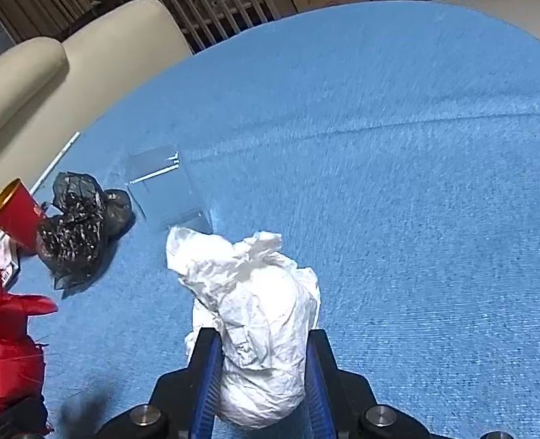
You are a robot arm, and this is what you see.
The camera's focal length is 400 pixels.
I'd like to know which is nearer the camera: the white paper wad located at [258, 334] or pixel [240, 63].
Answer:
the white paper wad located at [258, 334]
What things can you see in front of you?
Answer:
Crumpled white paper, a crumpled black plastic bag, a clear plastic container, red items, a blue-covered surface and a cream seat
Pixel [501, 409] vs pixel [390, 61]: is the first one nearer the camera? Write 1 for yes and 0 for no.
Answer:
1
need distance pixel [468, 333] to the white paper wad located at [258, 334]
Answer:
approx. 12.2 centimetres
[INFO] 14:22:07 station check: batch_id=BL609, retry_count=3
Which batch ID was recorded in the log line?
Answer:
BL609
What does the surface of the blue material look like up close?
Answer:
It has a fine woven texture, with a raised crease running across it.
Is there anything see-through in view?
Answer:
Yes, there is a clear, transparent container.
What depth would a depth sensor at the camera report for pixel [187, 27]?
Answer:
approx. 223.5 centimetres
